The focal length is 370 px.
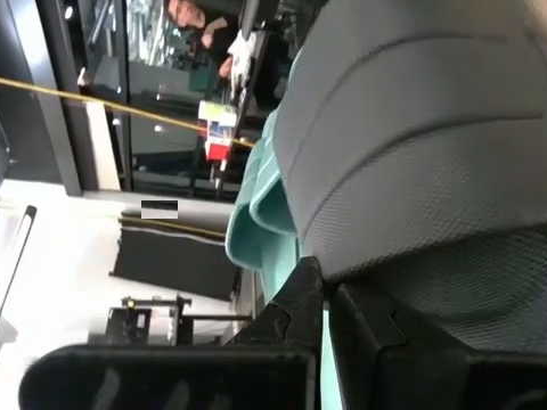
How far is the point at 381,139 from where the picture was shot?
0.286ft

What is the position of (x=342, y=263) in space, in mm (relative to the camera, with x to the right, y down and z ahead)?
(17, 14, 89)

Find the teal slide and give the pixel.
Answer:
(259,199)

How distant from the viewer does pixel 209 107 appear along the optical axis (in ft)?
7.360

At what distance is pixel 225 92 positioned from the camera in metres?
2.374

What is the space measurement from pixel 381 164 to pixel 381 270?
2.5 cm

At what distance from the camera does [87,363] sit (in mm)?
35

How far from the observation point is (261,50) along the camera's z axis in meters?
1.710

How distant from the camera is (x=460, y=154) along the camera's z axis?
0.076 meters

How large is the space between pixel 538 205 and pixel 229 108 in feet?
7.343

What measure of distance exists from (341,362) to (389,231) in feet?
0.104

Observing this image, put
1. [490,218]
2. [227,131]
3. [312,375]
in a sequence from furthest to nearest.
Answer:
[227,131] > [490,218] > [312,375]

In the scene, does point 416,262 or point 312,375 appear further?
point 416,262

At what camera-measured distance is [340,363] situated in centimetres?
8.4

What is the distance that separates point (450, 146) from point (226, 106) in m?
2.262

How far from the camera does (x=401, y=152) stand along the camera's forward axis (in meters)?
0.083

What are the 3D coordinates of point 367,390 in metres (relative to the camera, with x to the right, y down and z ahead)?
(0.017, 0.033, 0.064)
